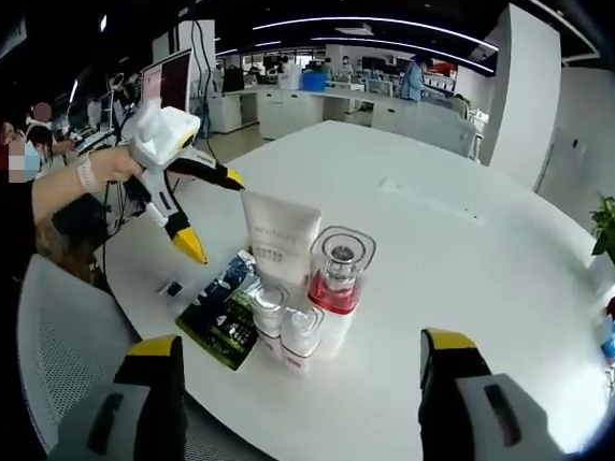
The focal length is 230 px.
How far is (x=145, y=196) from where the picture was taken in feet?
0.691

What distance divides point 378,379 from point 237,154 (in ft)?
9.108

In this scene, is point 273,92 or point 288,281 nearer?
point 288,281

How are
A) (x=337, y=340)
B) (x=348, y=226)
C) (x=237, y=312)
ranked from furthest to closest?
(x=348, y=226) → (x=237, y=312) → (x=337, y=340)

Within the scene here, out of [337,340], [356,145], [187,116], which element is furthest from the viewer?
[356,145]

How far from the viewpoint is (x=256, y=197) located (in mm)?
145

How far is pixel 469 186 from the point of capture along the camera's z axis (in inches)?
22.94

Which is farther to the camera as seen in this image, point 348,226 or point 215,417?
point 348,226

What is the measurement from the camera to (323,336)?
180 millimetres

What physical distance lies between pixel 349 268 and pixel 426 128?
1.235 meters

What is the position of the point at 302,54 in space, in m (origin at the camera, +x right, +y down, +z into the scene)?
(-0.085, -4.128, 4.118)

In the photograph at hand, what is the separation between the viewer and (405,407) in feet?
0.571

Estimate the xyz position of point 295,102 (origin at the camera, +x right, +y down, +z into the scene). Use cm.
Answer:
(-14.3, -156.0, 244.5)

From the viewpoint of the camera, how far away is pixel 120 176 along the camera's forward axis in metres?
0.213

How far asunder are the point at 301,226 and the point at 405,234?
319 millimetres

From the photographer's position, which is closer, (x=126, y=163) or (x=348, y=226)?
(x=126, y=163)

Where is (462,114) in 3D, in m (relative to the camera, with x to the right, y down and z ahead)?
(2.371, -1.779, 2.512)

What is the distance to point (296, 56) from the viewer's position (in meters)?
4.172

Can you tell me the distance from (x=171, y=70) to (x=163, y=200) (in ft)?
1.674

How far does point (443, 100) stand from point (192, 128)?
374.8 centimetres

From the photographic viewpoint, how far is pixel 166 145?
0.200 meters

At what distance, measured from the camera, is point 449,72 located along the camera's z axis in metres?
3.081

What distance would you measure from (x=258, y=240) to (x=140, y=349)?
0.110m
